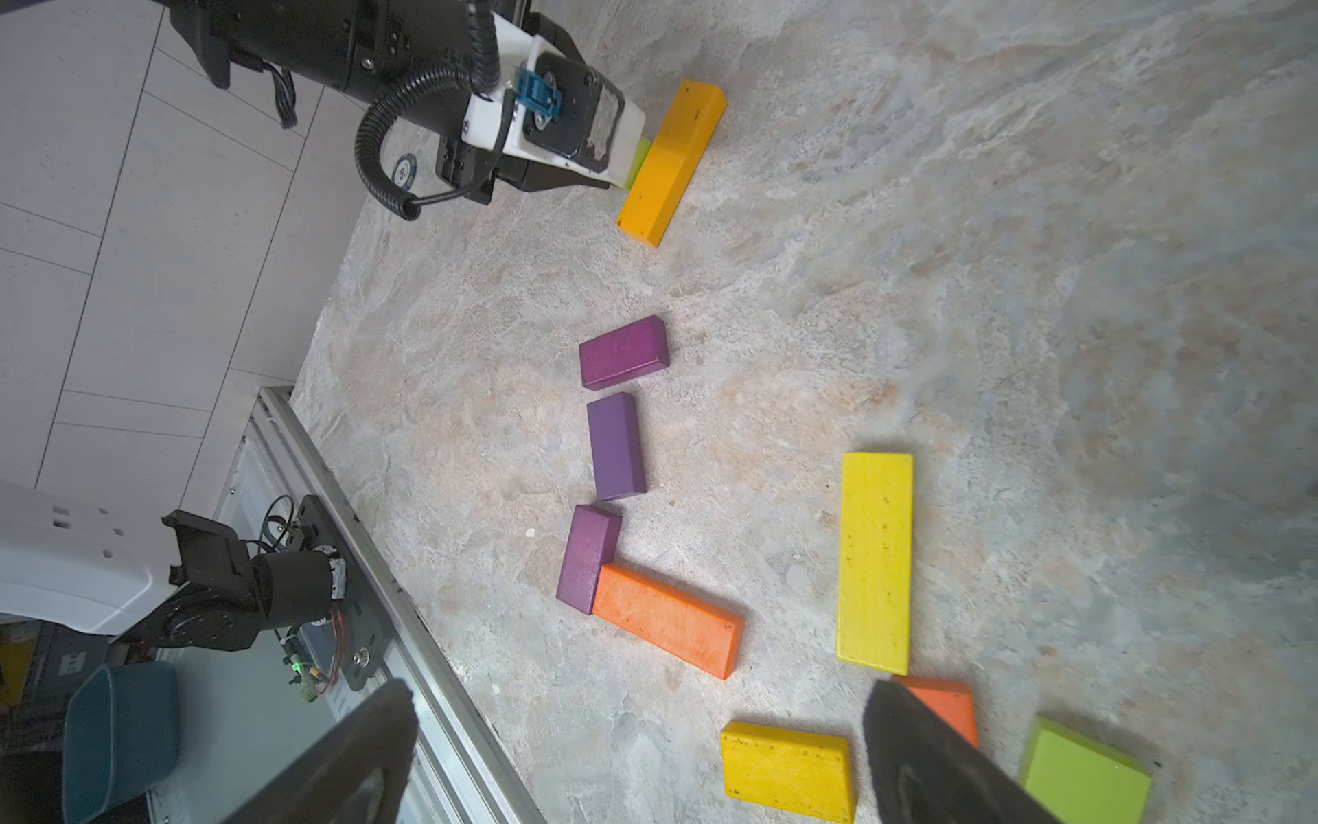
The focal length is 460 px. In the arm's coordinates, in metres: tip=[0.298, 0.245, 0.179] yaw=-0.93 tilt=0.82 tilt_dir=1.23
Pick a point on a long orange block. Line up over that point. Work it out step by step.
Long orange block: at (666, 616)
Spot straight below the gripper: (811, 600)
Gap right in the image ≈ -0.077 m
Gap up in the image ≈ -0.013 m
Image right, in the arm's axes = (cos(yaw), sin(yaw)) = (cos(-0.93), sin(-0.93)) = (0.598, -0.802)
Image up, in the arm's axes = (-sin(yaw), cos(yaw)) = (0.802, 0.598)
Move = gap right × image right + gap up × image up = -0.077 × (0.598, -0.802) + (-0.013) × (0.802, 0.598) = (-0.056, 0.054) m
Target = tip + move = (0.298, 0.245) + (-0.056, 0.054) = (0.242, 0.299) m
Length of the move = √((-0.056)² + 0.054²) = 0.078 m
Lined up already (within 0.02 m)? 0.078 ≥ 0.02, so no
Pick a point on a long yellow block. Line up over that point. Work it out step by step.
Long yellow block: at (692, 115)
Spot straight below the gripper: (811, 600)
Gap right in the image ≈ -0.049 m
Gap up in the image ≈ 0.272 m
Image right, in the arm's axes = (cos(yaw), sin(yaw)) = (cos(-0.93), sin(-0.93)) = (0.598, -0.802)
Image up, in the arm's axes = (-sin(yaw), cos(yaw)) = (0.802, 0.598)
Move = gap right × image right + gap up × image up = -0.049 × (0.598, -0.802) + 0.272 × (0.802, 0.598) = (0.189, 0.202) m
Target = tip + move = (0.298, 0.245) + (0.189, 0.202) = (0.487, 0.447) m
Length of the move = √(0.189² + 0.202²) = 0.277 m
Lined up already (within 0.02 m)? 0.277 ≥ 0.02, so no
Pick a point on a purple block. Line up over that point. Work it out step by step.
Purple block: at (629, 353)
Spot straight below the gripper: (811, 600)
Gap right in the image ≈ -0.101 m
Gap up in the image ≈ 0.138 m
Image right, in the arm's axes = (cos(yaw), sin(yaw)) = (cos(-0.93), sin(-0.93)) = (0.598, -0.802)
Image up, in the arm's axes = (-sin(yaw), cos(yaw)) = (0.802, 0.598)
Move = gap right × image right + gap up × image up = -0.101 × (0.598, -0.802) + 0.138 × (0.802, 0.598) = (0.050, 0.164) m
Target = tip + move = (0.298, 0.245) + (0.050, 0.164) = (0.348, 0.409) m
Length of the move = √(0.050² + 0.164²) = 0.171 m
Lined up already (within 0.02 m)? 0.171 ≥ 0.02, so no
